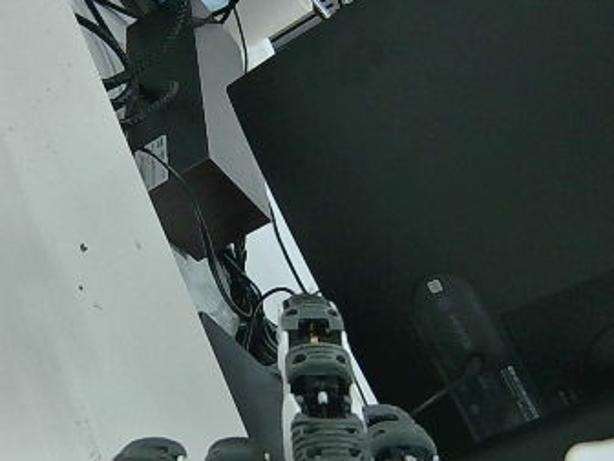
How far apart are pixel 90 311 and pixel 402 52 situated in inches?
10.30

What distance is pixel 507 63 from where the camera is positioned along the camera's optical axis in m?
0.489

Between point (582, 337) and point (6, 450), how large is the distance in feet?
1.095

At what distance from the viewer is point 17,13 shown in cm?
41.0

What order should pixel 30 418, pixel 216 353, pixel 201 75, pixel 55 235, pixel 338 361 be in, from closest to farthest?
pixel 338 361, pixel 30 418, pixel 55 235, pixel 216 353, pixel 201 75

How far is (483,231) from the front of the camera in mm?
502

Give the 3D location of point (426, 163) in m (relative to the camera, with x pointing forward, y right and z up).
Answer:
(0.511, 0.070, 0.039)

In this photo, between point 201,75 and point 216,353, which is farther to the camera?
point 201,75

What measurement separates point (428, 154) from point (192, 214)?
15.9 centimetres

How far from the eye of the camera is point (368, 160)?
1.722 ft

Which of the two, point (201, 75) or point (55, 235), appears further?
point (201, 75)

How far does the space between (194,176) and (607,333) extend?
0.267 m

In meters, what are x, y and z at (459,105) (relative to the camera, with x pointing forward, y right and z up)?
(0.501, 0.088, 0.072)

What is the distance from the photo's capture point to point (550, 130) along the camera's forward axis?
0.484 metres

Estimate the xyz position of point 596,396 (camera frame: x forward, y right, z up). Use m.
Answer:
(0.475, 0.157, -0.090)

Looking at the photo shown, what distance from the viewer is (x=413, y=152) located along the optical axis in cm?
51.3

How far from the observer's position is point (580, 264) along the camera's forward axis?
19.02 inches

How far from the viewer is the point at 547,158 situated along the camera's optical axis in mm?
486

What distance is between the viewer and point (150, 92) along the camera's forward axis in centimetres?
58.5

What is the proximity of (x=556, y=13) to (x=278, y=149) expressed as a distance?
0.607 feet

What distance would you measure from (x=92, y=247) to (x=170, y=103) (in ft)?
0.770

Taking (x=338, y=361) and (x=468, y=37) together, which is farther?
(x=468, y=37)

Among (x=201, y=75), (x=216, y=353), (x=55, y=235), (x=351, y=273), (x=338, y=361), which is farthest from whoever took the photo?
(x=201, y=75)
